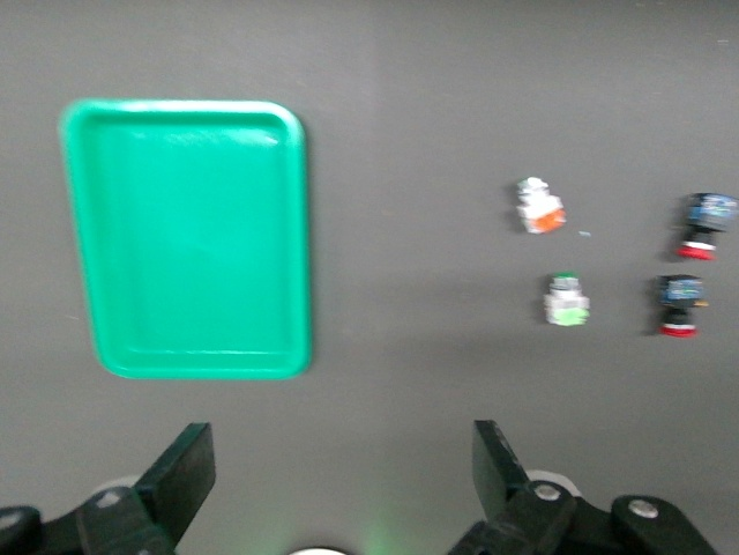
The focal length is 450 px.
(1) If you measured straight from point (685, 473) to point (606, 78) with a ruler, what would you get in cm? Use a full sentence.
Solution: Going straight from point (685, 473) to point (606, 78) covers 56.0 cm.
(2) Which object lies further away from the lens, point (119, 452) or point (606, 78)? Use a full sentence.
Solution: In terms of distance to the camera, between point (119, 452) and point (606, 78) the larger belongs to point (119, 452).
(3) Find the depth of point (238, 427). Use cm. Use a full sentence.
Solution: From where the picture was taken, point (238, 427) is about 61.8 cm away.
(4) what's the real distance point (238, 427) to point (119, 452)
Use cm. Use a full sentence.
Solution: The distance from point (238, 427) to point (119, 452) is 17.6 cm.
